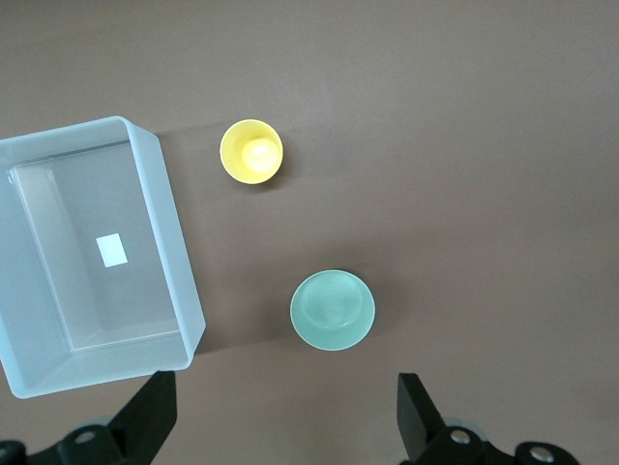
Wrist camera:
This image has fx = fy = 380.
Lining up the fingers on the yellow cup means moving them 3.1 in to the left and 6.0 in up.
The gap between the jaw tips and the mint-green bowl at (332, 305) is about 16.5 in.
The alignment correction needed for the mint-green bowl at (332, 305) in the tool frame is 1.6 in to the right and 3.1 in down.
